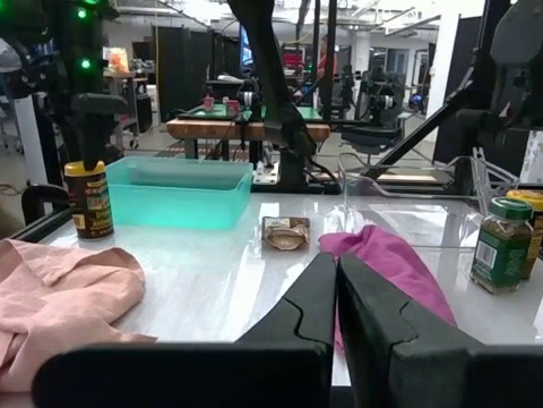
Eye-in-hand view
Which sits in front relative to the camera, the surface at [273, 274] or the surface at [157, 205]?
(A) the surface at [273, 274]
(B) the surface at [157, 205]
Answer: (A) the surface at [273, 274]
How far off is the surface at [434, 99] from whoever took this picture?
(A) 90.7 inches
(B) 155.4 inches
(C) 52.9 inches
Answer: (B) 155.4 inches
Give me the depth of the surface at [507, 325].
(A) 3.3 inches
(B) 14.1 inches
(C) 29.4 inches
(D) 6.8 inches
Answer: (B) 14.1 inches
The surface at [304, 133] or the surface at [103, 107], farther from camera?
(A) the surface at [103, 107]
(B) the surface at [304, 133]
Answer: (B) the surface at [304, 133]
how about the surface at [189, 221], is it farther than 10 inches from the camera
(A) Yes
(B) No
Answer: (A) Yes
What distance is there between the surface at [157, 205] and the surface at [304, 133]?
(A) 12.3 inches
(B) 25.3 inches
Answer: (A) 12.3 inches
